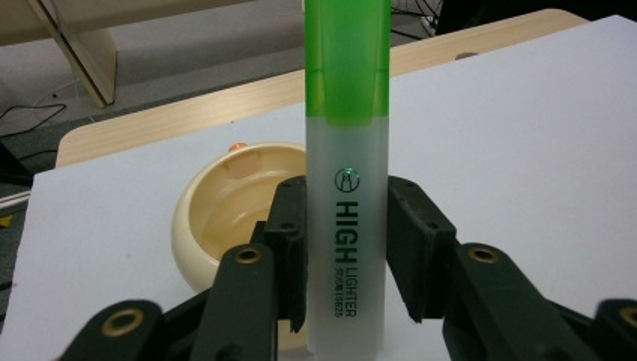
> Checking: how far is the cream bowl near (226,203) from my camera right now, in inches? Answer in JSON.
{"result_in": 8.2}
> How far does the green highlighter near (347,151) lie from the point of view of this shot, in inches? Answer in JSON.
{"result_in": 3.3}
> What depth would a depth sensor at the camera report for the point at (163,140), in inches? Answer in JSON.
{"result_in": 13.7}
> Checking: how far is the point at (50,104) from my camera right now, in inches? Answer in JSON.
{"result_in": 62.0}
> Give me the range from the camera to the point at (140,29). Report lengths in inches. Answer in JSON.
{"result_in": 80.6}
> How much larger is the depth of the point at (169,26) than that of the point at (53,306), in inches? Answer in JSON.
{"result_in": 72.2}
